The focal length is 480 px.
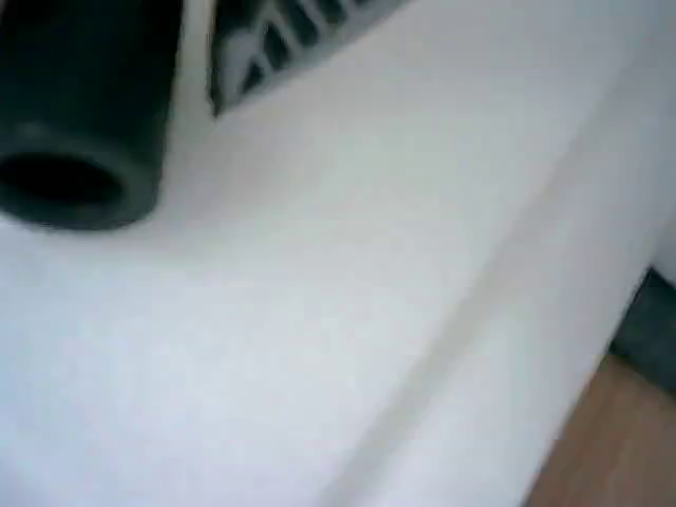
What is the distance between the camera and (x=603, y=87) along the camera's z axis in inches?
4.52

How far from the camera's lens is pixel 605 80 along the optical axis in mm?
114

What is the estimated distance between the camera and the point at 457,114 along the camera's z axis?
0.122 m

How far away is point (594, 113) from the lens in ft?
0.386

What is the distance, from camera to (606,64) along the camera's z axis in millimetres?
113

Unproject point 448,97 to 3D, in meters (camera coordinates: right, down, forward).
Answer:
(0.029, -0.037, 0.121)

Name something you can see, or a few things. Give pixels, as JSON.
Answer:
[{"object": "black sleeve", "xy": [86, 117]}]

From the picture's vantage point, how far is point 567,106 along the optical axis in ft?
0.387

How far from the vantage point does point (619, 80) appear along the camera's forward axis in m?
0.114

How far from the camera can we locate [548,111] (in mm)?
119
